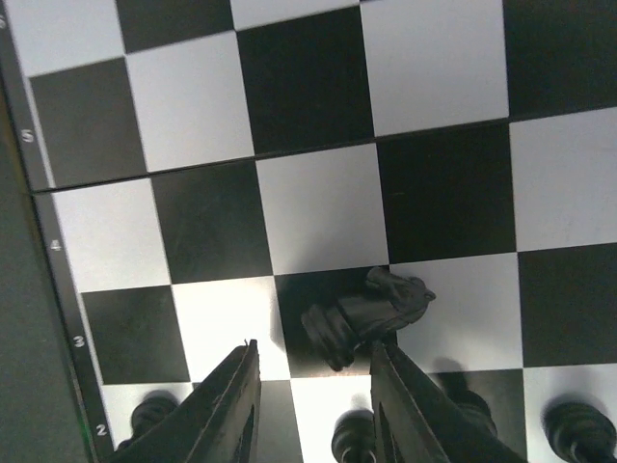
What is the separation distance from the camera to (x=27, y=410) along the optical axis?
0.486 feet

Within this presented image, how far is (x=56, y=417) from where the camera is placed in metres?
0.146

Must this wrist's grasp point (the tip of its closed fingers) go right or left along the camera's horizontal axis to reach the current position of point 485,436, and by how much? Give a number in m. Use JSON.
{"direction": "right", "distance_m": 0.023}

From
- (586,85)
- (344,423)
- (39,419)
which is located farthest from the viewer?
(39,419)

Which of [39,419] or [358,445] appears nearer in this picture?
[358,445]

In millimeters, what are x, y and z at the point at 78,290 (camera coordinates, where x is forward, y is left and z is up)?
(116, 70, -18)

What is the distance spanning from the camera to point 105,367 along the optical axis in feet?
0.394

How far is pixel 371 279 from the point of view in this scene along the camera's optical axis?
10.0 centimetres

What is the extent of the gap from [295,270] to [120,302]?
0.056 m

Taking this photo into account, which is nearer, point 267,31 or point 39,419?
point 267,31

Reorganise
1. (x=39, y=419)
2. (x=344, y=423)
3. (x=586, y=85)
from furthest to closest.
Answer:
(x=39, y=419), (x=344, y=423), (x=586, y=85)

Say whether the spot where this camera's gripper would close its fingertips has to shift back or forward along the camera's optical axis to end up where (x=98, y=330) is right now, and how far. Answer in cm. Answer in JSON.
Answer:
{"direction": "forward", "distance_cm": 2.2}

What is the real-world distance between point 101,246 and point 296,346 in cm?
6.5

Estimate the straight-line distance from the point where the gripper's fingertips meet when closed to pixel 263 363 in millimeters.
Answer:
21

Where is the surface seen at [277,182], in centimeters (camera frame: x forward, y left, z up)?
(10.0, 0.7, 1.3)

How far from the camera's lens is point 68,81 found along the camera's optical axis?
10.5 centimetres

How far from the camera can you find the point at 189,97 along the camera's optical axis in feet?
0.328

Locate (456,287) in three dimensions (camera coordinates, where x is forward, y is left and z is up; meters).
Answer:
(0.097, -0.039, -0.014)

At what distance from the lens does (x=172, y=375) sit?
11.6 centimetres

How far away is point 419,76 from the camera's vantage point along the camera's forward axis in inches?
3.54

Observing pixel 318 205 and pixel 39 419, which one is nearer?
pixel 318 205

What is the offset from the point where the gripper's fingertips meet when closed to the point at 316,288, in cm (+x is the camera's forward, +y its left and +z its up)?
(0.8, -0.1, 1.8)

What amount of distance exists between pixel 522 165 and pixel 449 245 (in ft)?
0.083

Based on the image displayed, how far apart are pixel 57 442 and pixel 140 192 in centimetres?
11.5

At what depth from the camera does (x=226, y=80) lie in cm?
9.8

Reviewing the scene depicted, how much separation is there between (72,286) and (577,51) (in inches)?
5.88
